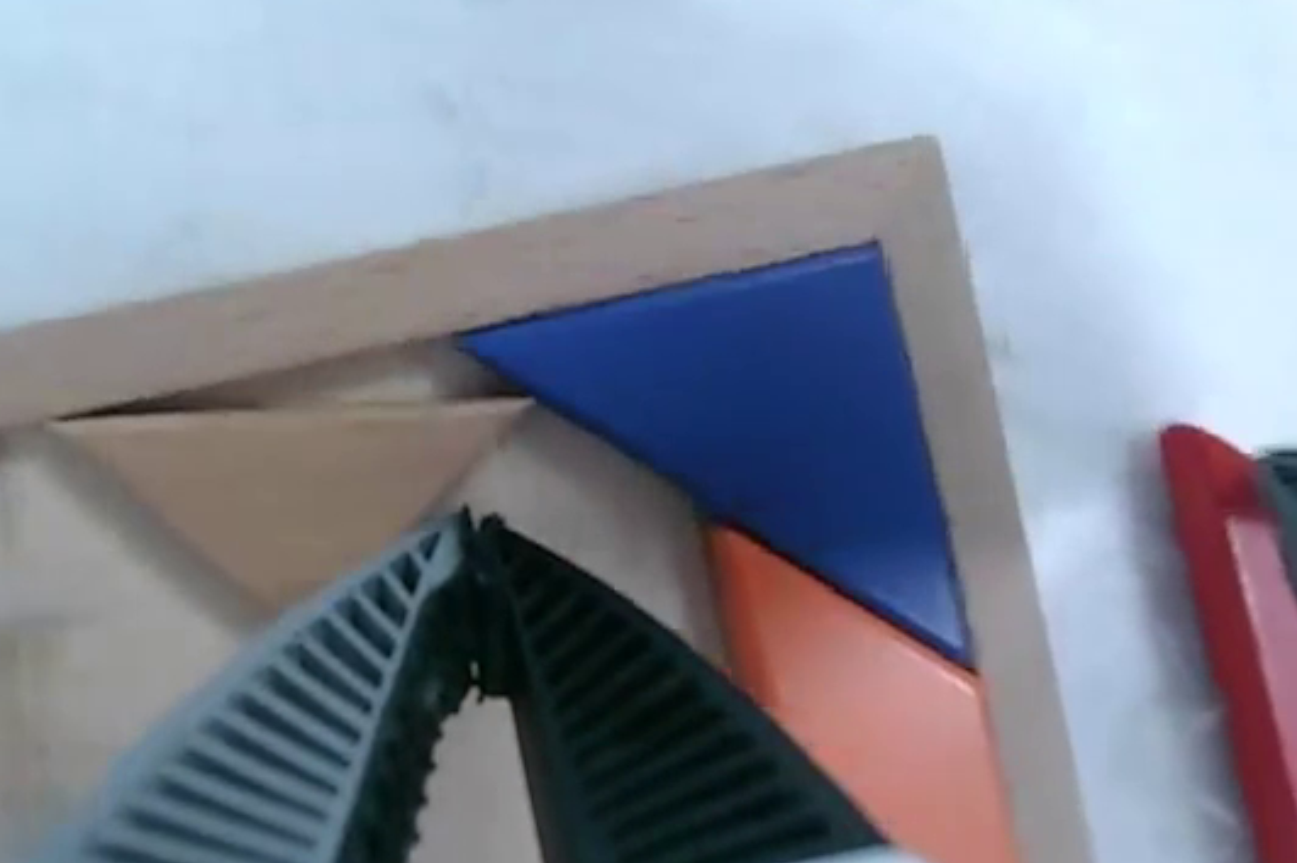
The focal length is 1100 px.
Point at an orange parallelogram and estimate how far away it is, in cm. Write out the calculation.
Position in the image: (854, 732)
Edges: (708, 532), (1013, 837)
Span in the image = √((1013 − 708)² + (837 − 532)²) = 431 px
True span ≈ 4.9 cm
Distance = focal length × true span / span in the image = 1100 × 4.9 / 431 = 12.5 cm
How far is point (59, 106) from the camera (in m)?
0.116
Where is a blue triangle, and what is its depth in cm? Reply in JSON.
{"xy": [759, 393], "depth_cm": 11.8}
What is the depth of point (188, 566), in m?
0.116
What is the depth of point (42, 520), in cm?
11.4
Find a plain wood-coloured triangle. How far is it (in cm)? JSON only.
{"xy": [279, 479], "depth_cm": 11.4}
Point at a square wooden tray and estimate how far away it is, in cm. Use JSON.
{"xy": [491, 271], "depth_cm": 11.5}
